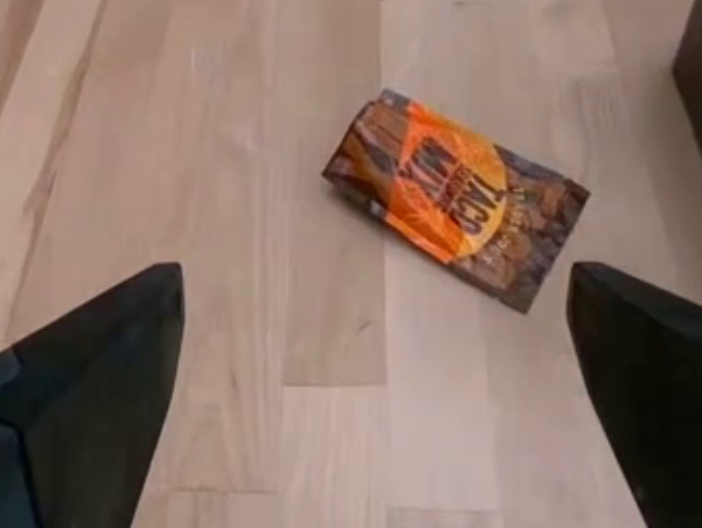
jaw tips to the crinkly orange-brown packet located at <455, 196> forward along the gripper's pointing direction:
22.0cm.
L/R of the crinkly orange-brown packet located at <455, 196> w.r.t. gripper:
Right.
